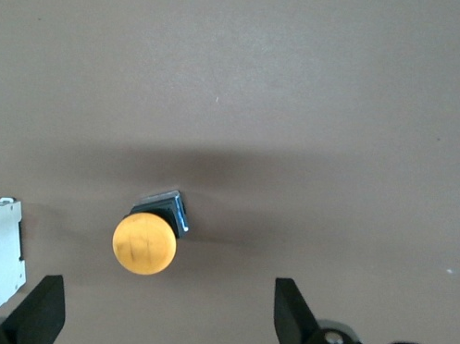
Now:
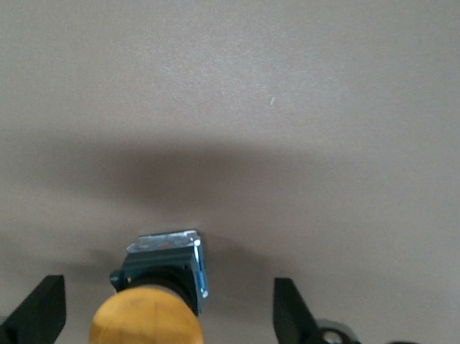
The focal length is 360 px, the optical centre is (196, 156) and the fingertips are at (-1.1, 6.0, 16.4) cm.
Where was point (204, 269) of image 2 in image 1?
[184, 213]
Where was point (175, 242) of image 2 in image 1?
[163, 197]
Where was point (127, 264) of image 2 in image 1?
[132, 210]
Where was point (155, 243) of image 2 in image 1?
[151, 199]
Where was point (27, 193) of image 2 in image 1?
[66, 180]
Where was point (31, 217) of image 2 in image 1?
[71, 195]
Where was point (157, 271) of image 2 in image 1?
[150, 210]
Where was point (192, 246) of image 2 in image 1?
[173, 197]
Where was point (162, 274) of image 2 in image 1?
[153, 211]
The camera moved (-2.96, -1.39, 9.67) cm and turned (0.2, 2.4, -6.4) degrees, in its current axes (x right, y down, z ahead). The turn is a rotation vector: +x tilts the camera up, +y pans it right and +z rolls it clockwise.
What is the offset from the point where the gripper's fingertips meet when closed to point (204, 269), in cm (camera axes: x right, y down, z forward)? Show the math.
Match in image 1: (184, 213)
Lens distortion: small
With the camera's turn undone = (184, 213) rotated by (-0.2, -2.4, 6.4) degrees = (163, 212)
Shift in y = 212 − 269 = -57 px
Pixels from centre = 212 − 156 = 56 px
Depth = (focal length × move down − pixels from centre × move ahead) ÷ shift = (360 × (-1.39) − 56 × 9.67) ÷ (-57) = (-500.4 − 541.52) ÷ (-57) = -1041.92 ÷ (-57) = 18.3 cm
Right of the camera = (x − centre x) × depth ÷ focal length = (204 − 196) × 18.3 ÷ 360 = 0.4 cm
Down from the camera = (y − centre y) × depth ÷ focal length = (269 − 156) × 18.3 ÷ 360 = 5.7 cm
From the fingertips = (right, down, depth) − fingertips = (0.4, 5.7, 18.3) − (-1.1, 6.0, 16.4) = (1.5, -0.3, 1.9) cm
Between the fingers? no
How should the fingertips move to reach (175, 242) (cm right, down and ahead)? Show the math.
Match in image 1: (163, 197)
Lens distortion: small
With the camera's turn undone = (163, 197) rotated by (-0.2, -2.4, 6.4) degrees = (143, 194)
Shift in y = 194 − 242 = -48 px
Pixels from centre = 194 − 156 = 38 px
Depth = (focal length × move down − pixels from centre × move ahead) ÷ shift = (360 × (-1.39) − 38 × 9.67) ÷ (-48) = (-500.4 − 367.46) ÷ (-48) = -867.86 ÷ (-48) = 18.1 cm
Right of the camera = (x − centre x) × depth ÷ focal length = (175 − 196) × 18.1 ÷ 360 = -1.1 cm
Down from the camera = (y − centre y) × depth ÷ focal length = (242 − 156) × 18.1 ÷ 360 = 4.3 cm
From the fingertips = (right, down, depth) − fingertips = (-1.1, 4.3, 18.1) − (-1.1, 6.0, 16.4) = (0.0, -1.7, 1.7) cm
Between the fingers? no
